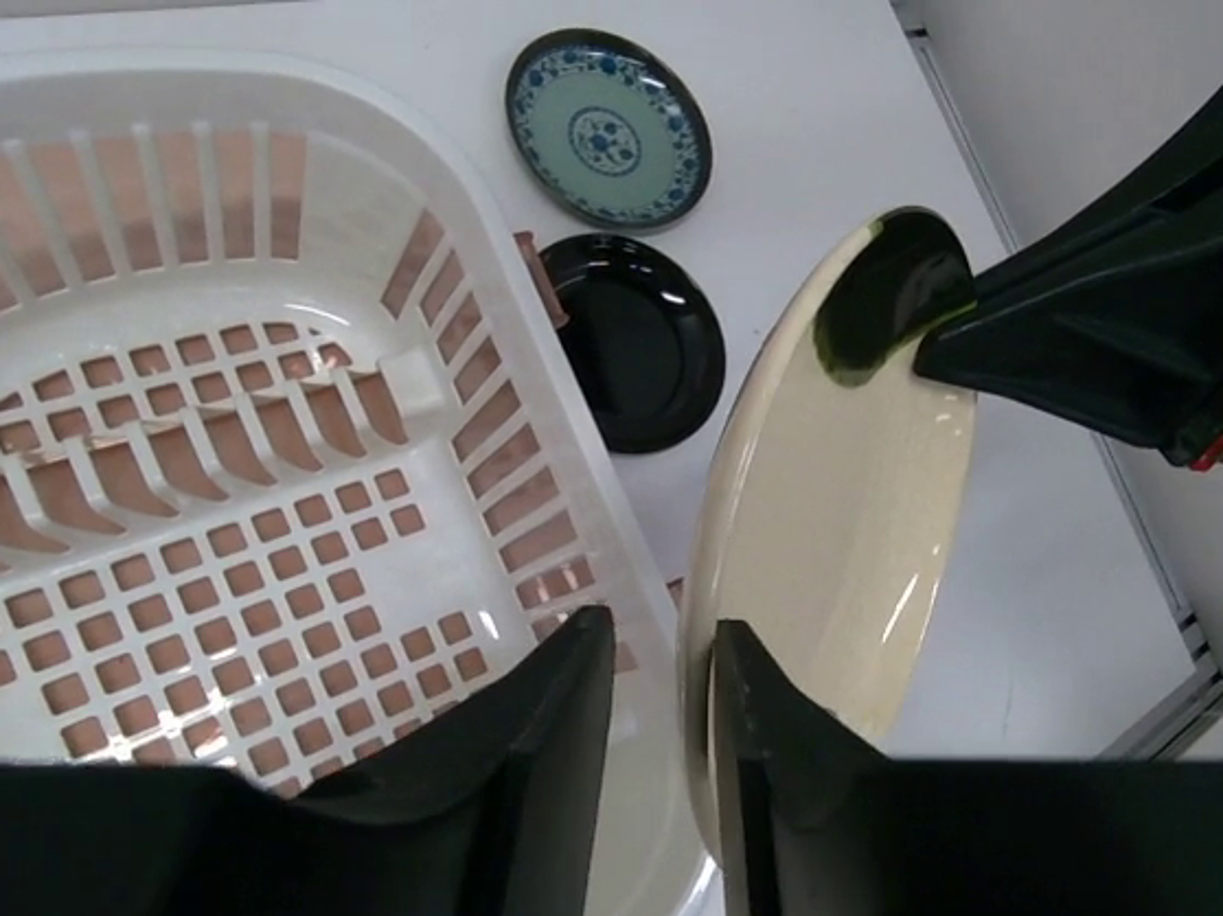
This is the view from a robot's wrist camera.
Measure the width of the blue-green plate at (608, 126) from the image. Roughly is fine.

0.15m.

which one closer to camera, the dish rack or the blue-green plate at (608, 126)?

The dish rack.

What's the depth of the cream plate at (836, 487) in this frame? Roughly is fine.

0.21m.

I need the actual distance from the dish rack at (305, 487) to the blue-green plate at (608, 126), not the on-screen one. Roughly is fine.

0.33m.

